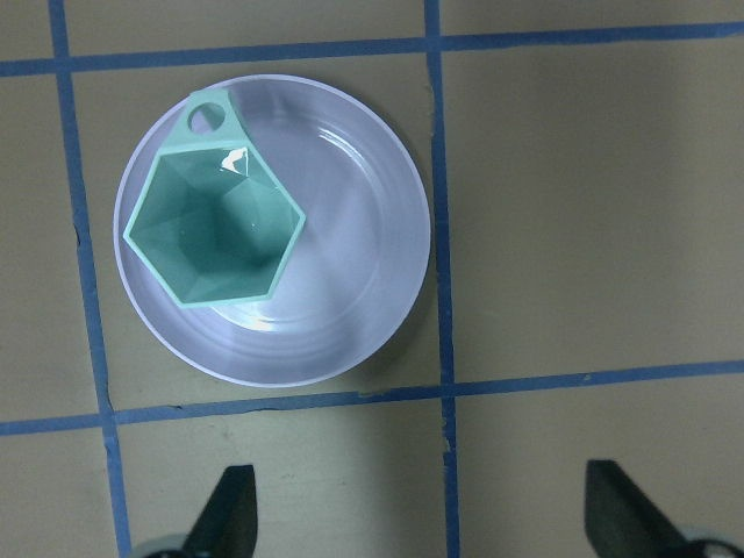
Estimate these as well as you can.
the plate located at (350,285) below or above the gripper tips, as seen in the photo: above
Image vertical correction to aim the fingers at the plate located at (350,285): up
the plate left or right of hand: left
